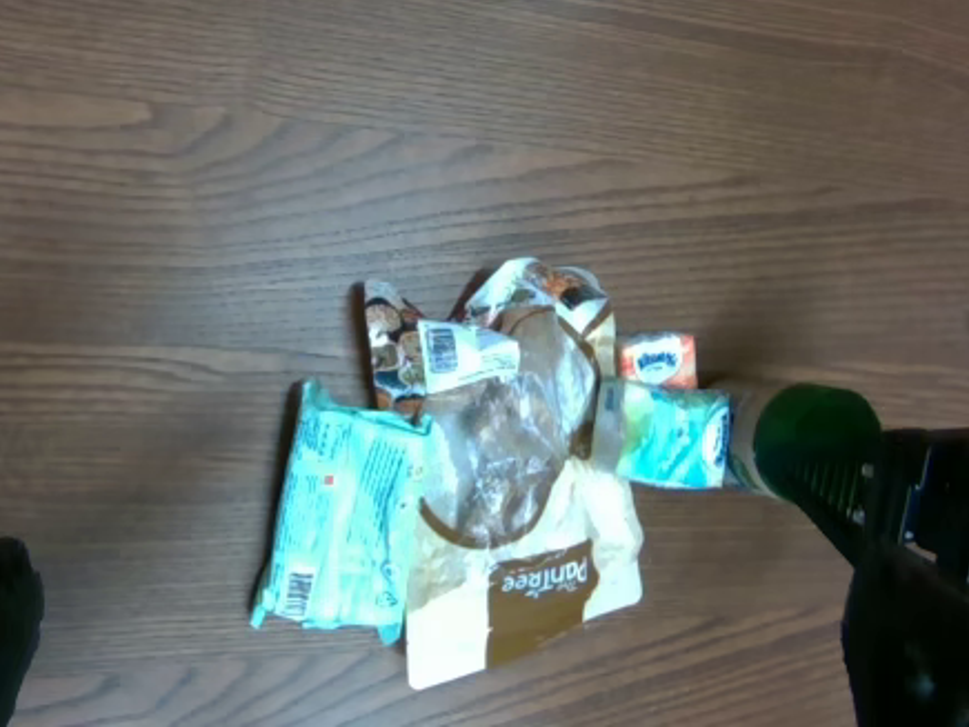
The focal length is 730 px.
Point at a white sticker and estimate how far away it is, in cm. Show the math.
Pixel: (472, 352)
Edge pixels: (424, 357), (519, 347)
Span in the image = sqrt((519 - 424)^2 + (357 - 347)^2) = 96 px
Physical span ≈ 5.0 cm
Depth = focal length * physical span / span in the image = 730 * 5.0 / 96 = 38.0 cm
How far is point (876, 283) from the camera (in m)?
0.494
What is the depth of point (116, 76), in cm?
35.7
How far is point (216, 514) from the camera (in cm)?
36.8
